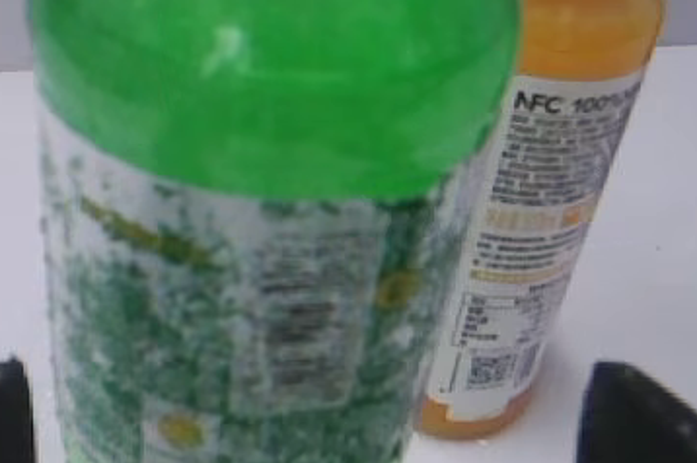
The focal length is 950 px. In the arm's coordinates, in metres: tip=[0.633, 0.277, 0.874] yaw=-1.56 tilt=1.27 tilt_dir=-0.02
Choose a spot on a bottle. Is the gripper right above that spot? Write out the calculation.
Bottle: at (265, 228)
Where the gripper would land: (305, 435)
Gap right in the picture ~ -0.007 m
Gap up in the picture ~ 0.003 m
Picture right, in the arm's axes = (cos(yaw), sin(yaw)) = (cos(-1.56), sin(-1.56)) = (0.011, -1.000)
Picture up, in the arm's axes = (-sin(yaw), cos(yaw)) = (1.000, 0.011)
Move = gap right * picture right + gap up * picture up = -0.007 * (0.011, -1.000) + 0.003 * (1.000, 0.011) = (0.003, 0.007) m
New position = tip + move = (0.633, 0.277) + (0.003, 0.007) = (0.636, 0.284) m
Length of the move = sqrt(0.003**2 + 0.007**2) = 0.008 m
Lined up (within 0.02 m)? 0.008 < 0.02, so yes
